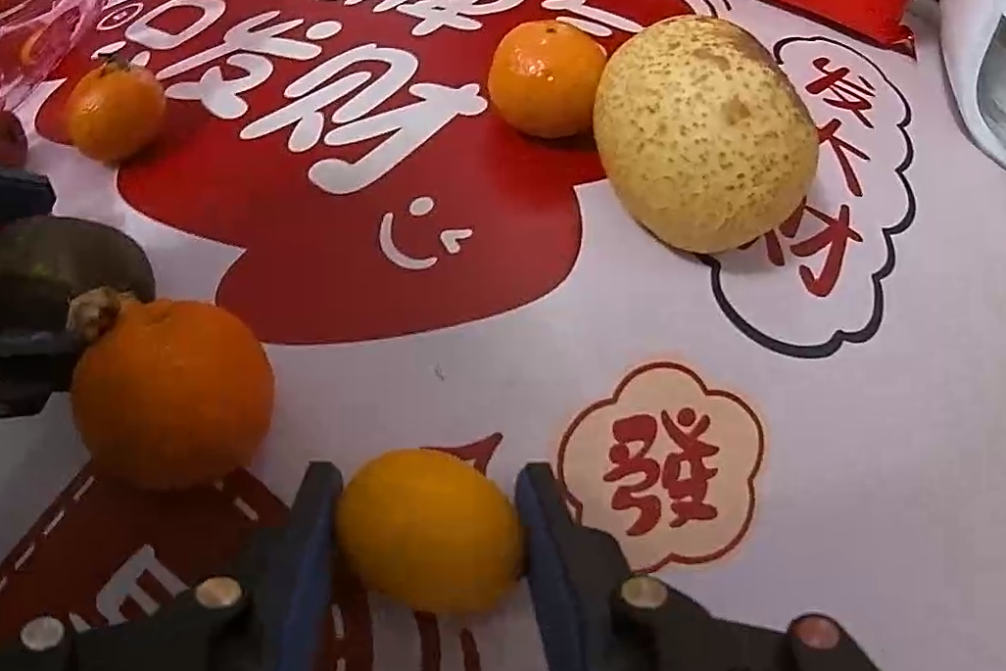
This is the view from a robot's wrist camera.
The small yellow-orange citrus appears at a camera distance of 4.0 inches.
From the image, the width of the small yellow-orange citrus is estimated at 1.5 inches.
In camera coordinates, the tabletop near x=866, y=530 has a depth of 4.5 inches.
